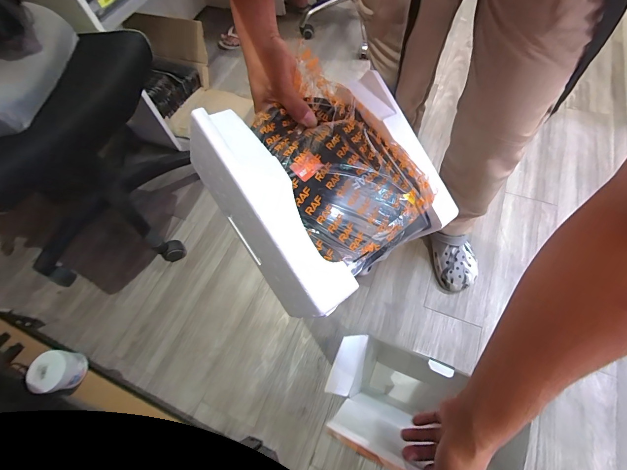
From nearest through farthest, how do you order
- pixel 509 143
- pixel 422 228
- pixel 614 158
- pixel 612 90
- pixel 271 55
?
pixel 271 55, pixel 422 228, pixel 509 143, pixel 614 158, pixel 612 90

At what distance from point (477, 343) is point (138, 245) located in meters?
1.028

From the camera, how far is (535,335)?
0.261 meters

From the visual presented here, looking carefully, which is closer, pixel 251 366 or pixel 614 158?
pixel 251 366

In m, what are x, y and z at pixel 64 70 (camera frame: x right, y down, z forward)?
(-0.550, -0.364, 0.655)

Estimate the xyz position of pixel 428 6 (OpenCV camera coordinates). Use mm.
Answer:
(163, -325, 420)

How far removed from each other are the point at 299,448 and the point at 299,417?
0.199 ft

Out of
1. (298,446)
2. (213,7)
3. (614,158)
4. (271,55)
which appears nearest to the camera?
(271,55)

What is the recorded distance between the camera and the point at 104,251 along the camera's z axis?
921 mm

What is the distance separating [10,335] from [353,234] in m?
0.808

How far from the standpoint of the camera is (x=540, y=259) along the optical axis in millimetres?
275

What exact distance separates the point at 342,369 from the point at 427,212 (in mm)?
295

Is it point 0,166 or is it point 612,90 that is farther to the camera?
point 612,90

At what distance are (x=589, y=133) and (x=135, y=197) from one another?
5.116ft

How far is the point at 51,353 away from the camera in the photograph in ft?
1.885

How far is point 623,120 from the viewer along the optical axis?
102.4 cm

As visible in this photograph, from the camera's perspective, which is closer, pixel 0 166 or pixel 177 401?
pixel 0 166

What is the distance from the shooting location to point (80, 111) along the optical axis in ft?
1.972

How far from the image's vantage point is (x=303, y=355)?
769 millimetres

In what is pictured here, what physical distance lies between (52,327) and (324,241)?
2.973 ft

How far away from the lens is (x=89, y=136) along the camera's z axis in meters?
0.612

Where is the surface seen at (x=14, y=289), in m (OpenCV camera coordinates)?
(-0.856, 0.156, 0.846)

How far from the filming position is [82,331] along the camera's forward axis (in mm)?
812
